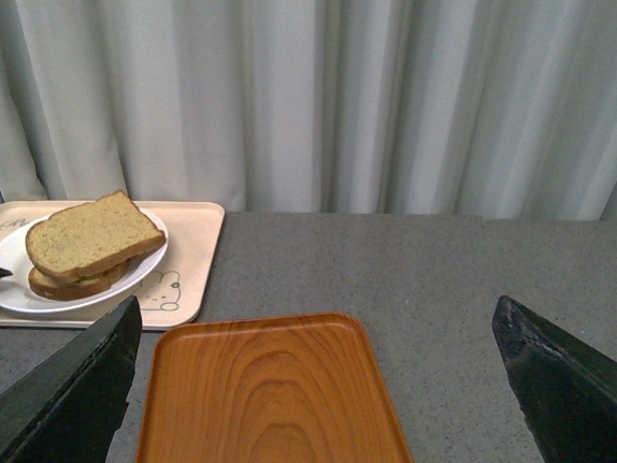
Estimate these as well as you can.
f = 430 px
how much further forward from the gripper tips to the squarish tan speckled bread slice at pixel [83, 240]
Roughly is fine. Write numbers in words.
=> Thirty-three centimetres
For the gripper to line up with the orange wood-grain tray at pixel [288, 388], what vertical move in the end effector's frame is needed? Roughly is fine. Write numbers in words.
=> Down twenty-eight centimetres
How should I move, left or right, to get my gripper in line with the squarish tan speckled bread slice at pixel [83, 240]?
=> Left
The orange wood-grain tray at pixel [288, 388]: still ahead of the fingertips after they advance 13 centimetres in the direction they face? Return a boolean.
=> True
